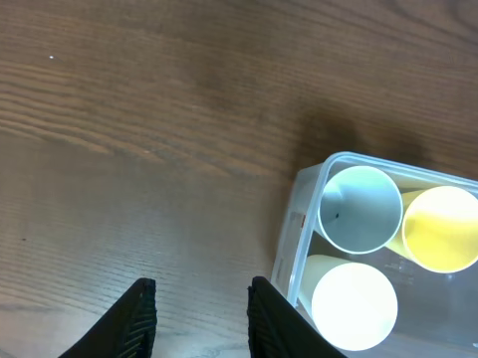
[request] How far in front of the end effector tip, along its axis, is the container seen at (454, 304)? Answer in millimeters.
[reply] Approximately 205 mm.
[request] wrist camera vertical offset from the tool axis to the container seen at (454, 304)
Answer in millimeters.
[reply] Down: 228 mm.
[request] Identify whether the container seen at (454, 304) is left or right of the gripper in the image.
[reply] Right.
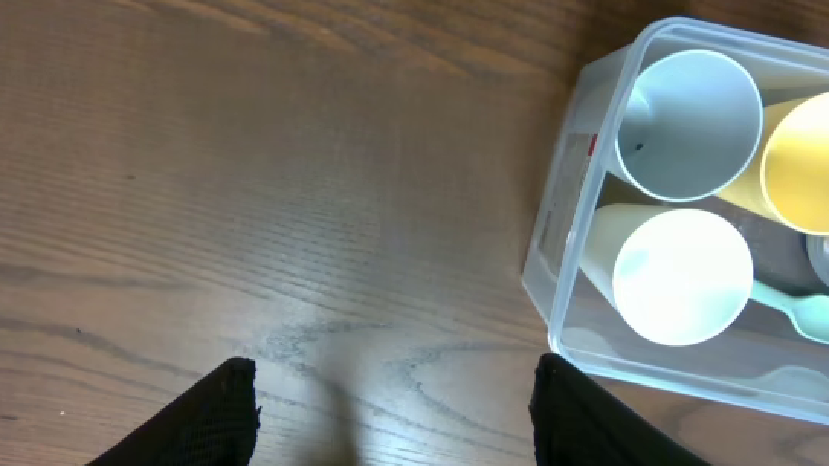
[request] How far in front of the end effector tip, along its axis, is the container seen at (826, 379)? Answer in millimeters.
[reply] Approximately 201 mm.
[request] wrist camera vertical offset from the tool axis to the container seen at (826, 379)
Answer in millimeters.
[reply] Down: 205 mm.
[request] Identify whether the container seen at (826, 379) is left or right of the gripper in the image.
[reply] Right.
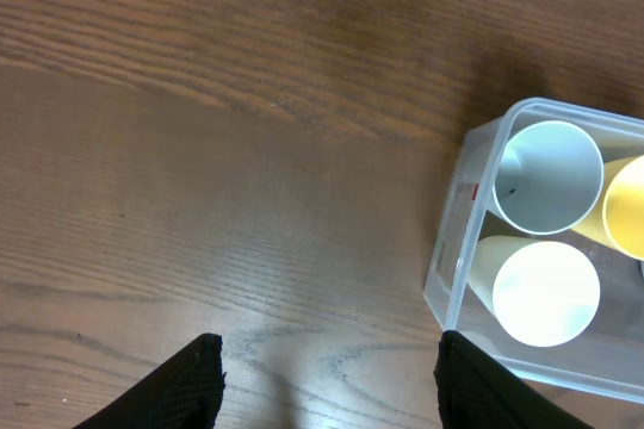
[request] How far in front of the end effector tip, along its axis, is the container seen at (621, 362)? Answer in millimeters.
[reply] Approximately 205 mm.
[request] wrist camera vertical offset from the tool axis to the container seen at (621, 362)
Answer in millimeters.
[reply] Down: 224 mm.
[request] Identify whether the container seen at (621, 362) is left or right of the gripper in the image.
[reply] Right.
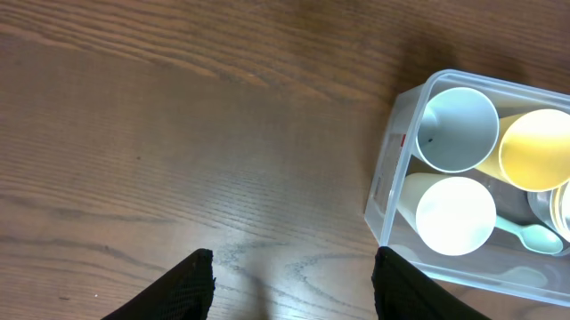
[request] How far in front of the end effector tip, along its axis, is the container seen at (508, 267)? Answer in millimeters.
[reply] Approximately 205 mm.
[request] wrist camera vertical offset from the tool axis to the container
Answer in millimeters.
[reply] Down: 218 mm.
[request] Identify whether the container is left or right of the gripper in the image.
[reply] Right.
